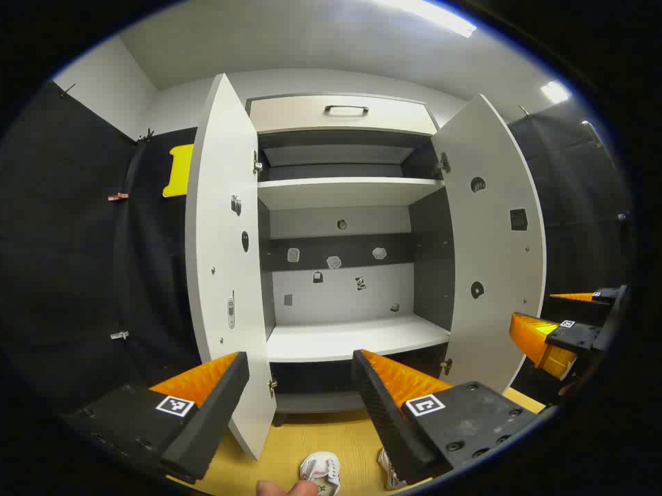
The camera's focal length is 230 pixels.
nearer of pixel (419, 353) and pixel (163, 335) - pixel (419, 353)
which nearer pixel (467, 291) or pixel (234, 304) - pixel (234, 304)
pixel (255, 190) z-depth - 441 millimeters
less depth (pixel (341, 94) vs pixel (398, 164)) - pixel (341, 94)
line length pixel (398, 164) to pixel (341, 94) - 365 millimeters
